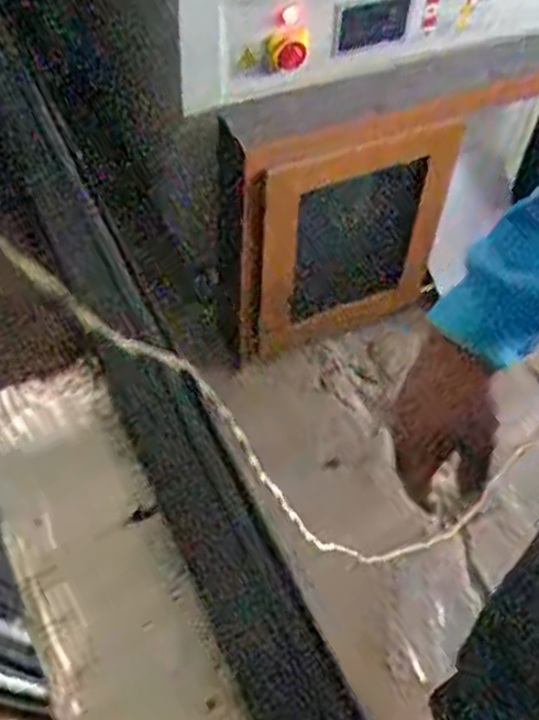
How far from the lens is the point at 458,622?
1439 mm

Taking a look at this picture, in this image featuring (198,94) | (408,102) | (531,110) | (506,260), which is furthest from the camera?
(531,110)

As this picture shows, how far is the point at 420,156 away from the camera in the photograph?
5.091ft

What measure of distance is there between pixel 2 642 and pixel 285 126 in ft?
3.049

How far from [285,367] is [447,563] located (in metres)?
0.483

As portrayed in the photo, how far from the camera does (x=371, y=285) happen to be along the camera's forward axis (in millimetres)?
1674

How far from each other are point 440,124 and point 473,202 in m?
0.217

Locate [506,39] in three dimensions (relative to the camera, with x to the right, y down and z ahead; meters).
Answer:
(0.468, -0.632, 1.541)

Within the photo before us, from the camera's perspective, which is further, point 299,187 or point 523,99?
point 523,99

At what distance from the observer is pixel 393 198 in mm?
1561

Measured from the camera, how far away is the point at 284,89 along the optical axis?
4.493 ft

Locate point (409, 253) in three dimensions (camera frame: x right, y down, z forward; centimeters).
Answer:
(29.5, -22.3, 167.2)

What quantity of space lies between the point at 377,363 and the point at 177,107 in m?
0.709

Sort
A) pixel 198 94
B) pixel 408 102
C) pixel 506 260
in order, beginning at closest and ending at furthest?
pixel 506 260 → pixel 198 94 → pixel 408 102

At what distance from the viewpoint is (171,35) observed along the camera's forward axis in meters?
1.225

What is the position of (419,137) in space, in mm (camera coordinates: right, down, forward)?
(290, -430, 1521)

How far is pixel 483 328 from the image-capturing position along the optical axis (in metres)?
0.561

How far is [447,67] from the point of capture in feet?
4.971

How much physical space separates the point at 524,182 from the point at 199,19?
2.725 ft

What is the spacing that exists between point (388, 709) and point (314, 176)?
0.887 metres

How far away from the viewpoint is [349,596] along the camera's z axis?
1407mm

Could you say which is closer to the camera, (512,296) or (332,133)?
(512,296)

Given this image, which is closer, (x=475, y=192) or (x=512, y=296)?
(x=512, y=296)
